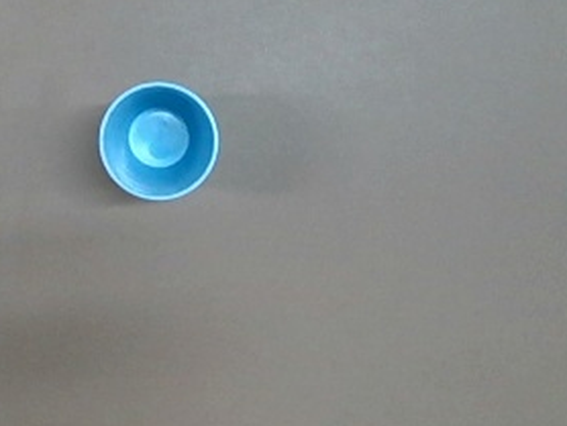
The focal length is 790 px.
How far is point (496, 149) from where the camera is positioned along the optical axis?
2.146 ft

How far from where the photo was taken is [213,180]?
2.053 ft

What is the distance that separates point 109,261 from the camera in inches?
24.51

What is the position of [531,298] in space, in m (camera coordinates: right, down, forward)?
(0.196, 0.068, 0.674)

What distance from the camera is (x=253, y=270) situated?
0.639 meters

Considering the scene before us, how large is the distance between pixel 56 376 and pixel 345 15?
369 mm

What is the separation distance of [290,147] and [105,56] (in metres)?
0.163

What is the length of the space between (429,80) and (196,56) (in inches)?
7.23

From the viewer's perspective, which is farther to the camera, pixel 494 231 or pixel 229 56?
pixel 494 231

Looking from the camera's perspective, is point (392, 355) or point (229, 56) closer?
point (229, 56)

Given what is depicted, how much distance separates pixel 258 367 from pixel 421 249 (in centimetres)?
16.2

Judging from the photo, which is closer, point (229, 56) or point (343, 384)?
point (229, 56)

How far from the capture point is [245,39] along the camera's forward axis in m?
0.615

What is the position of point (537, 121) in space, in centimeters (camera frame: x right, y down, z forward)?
(19.7, -7.4, 65.6)

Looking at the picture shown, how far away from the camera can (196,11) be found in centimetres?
60.7

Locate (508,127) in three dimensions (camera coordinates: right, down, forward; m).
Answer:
(0.175, -0.069, 0.653)

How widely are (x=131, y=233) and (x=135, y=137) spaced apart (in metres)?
0.077

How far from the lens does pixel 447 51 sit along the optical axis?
0.639m

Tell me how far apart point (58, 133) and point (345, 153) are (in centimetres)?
22.8

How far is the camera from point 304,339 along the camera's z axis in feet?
2.140

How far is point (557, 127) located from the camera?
25.94 inches
